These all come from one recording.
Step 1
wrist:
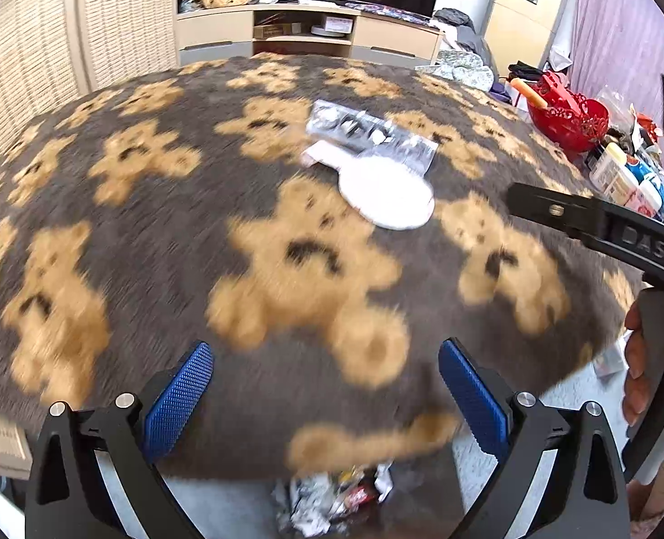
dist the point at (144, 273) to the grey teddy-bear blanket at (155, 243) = 21 millimeters
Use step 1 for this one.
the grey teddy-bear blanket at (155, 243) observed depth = 141 millimeters
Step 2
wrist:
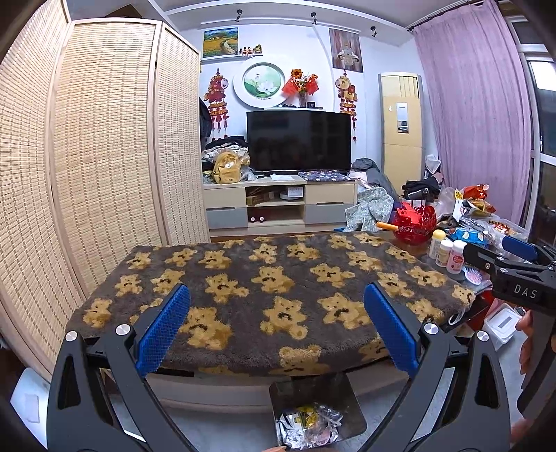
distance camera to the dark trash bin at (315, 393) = 482 millimeters
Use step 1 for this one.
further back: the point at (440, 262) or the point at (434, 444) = the point at (440, 262)
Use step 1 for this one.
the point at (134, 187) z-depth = 164 millimeters
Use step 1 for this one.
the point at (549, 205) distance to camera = 102 millimeters
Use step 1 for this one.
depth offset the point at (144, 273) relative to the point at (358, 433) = 24 millimeters
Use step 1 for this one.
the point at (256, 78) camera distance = 298 millimeters
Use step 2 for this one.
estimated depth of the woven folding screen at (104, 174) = 618 millimeters
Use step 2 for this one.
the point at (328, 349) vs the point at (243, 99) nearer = the point at (328, 349)
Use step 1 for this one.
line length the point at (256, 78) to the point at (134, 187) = 240 millimeters
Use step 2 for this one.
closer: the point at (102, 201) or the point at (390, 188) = the point at (102, 201)
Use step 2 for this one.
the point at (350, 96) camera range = 2052 millimeters
